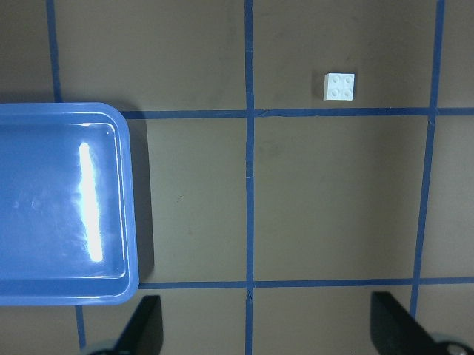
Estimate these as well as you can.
Q1. What advance is still needed to bring the fingertips level with the tray at (67, 203)? Reply in plain English.
A1. Along the tool axis, the tray at (67, 203) sits beyond the tool tip by 30.0 cm.

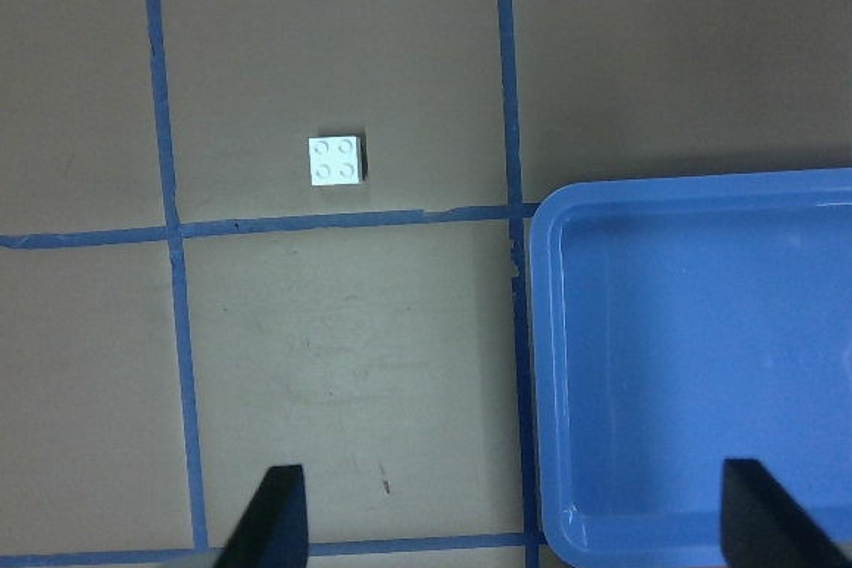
Q2. What advance is still needed to bring the fingertips level with the block at (337, 159)? Reply in plain English.
A2. Along the tool axis, the block at (337, 159) sits beyond the tool tip by 32.4 cm.

